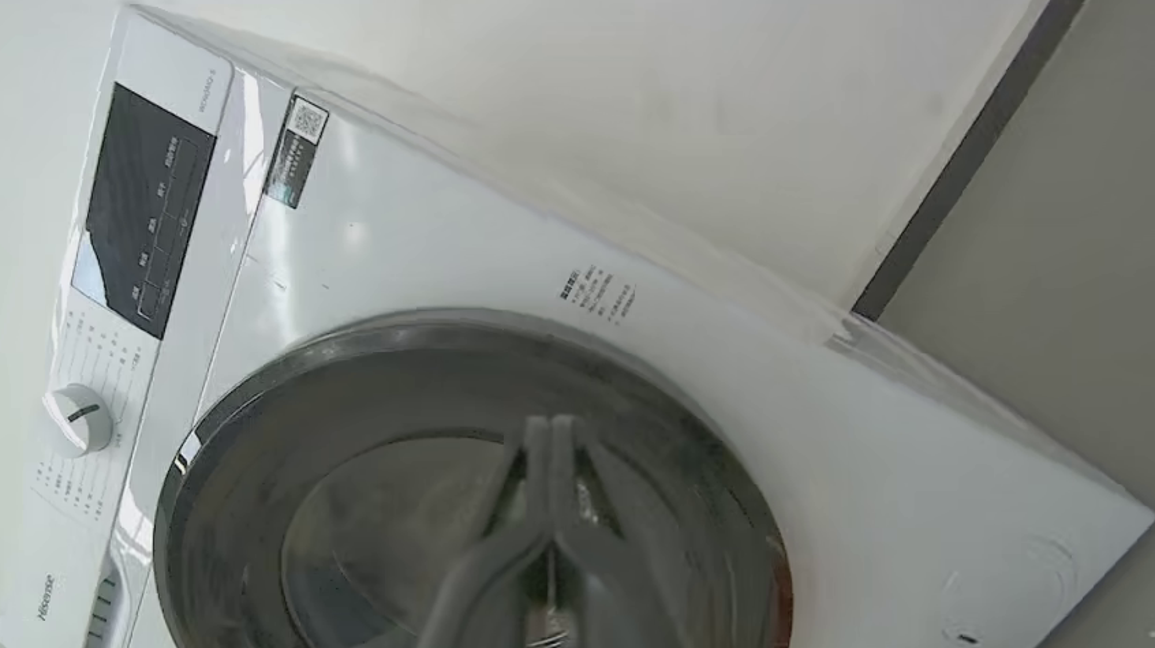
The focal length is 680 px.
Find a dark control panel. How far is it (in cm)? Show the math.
Position in the image: (144, 210)
Opposite edges: (117, 314), (165, 109)
Size in the image = √((165 − 117)² + (314 − 109)²) = 211 px
Actual size ≈ 15.1 cm
Depth = focal length × actual size / size in the image = 680 × 15.1 / 211 = 48.7 cm
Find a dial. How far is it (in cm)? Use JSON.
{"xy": [81, 419], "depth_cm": 50.6}
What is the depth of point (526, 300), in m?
0.453
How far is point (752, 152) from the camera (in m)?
0.975
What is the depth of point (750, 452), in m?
0.489
